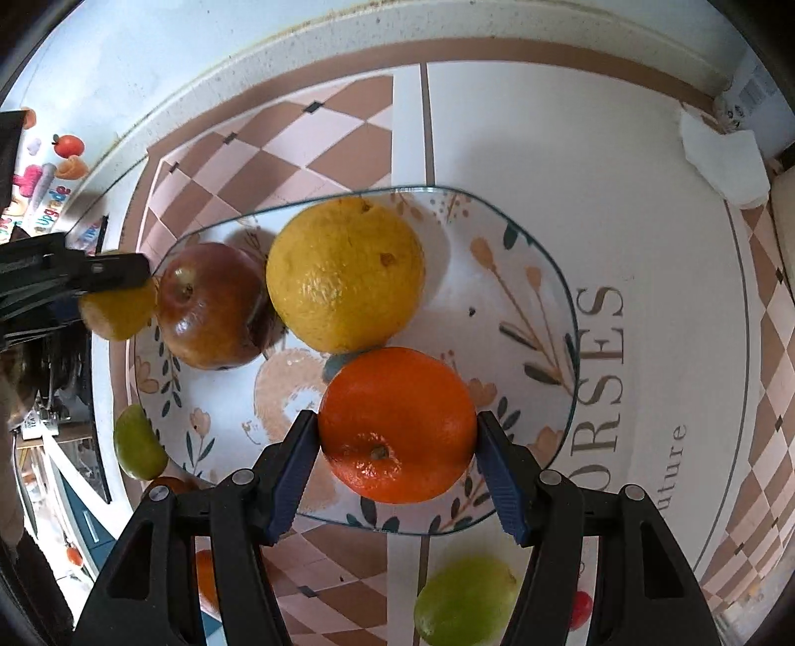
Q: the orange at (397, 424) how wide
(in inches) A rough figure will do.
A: approximately 2 in
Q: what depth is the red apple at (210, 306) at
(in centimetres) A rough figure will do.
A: approximately 11 cm
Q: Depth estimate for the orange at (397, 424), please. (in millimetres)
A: approximately 93 mm
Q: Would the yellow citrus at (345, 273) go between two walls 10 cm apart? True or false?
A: true
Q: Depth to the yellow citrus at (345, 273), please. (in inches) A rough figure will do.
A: approximately 4 in
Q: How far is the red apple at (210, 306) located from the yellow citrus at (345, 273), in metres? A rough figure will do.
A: approximately 0.06 m
